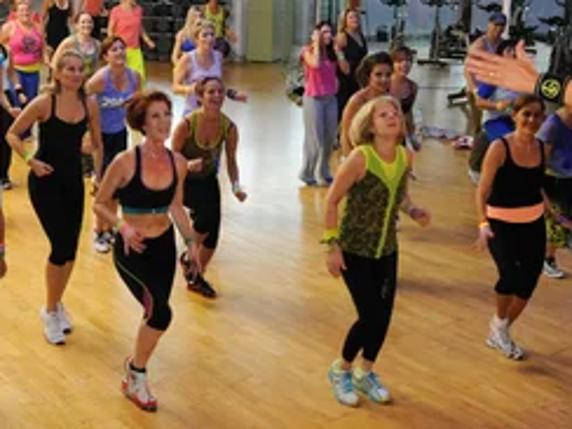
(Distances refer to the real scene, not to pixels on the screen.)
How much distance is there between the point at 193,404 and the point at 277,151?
563 centimetres

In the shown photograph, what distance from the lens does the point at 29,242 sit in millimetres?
6723

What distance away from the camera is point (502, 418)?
4.53 m

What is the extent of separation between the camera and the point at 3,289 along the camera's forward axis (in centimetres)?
580

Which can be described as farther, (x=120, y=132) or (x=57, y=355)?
(x=120, y=132)

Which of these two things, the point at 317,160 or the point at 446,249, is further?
the point at 317,160

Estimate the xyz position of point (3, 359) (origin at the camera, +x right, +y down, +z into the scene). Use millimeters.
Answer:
(-1397, 715, 4845)

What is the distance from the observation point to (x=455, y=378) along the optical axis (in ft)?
16.1

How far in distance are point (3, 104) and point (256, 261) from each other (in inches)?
81.0

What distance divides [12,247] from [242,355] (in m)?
2.30

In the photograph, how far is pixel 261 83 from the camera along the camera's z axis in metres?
14.5

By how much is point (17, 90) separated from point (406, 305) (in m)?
3.45

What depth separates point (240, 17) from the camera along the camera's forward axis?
1692 centimetres

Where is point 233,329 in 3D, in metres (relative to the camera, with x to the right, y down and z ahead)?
(-0.29, 0.62, 5.38)

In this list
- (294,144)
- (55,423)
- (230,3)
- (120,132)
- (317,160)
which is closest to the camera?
(55,423)

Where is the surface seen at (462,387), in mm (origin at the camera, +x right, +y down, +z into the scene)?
(834, 815, 4809)

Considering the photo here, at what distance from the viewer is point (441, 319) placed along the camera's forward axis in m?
5.67

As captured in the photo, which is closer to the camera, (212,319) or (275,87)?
(212,319)

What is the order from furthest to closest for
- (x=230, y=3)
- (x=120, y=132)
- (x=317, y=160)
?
(x=230, y=3) → (x=317, y=160) → (x=120, y=132)

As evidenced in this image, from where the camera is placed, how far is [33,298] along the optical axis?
223 inches

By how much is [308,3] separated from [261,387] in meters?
13.8

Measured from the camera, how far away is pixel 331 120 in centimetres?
828

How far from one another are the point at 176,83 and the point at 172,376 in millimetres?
2938
